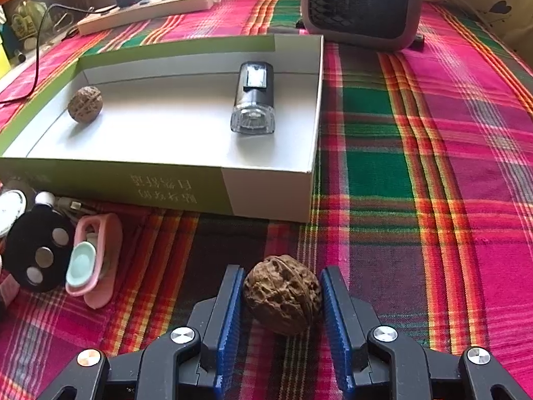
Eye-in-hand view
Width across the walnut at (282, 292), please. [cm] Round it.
I'd say 3 centimeters.
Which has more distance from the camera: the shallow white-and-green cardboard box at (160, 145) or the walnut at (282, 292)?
The shallow white-and-green cardboard box is further away.
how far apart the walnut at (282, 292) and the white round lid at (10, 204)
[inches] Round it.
About 6 inches, straight-line.
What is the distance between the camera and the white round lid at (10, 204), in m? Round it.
Somewhere near 0.13 meters.
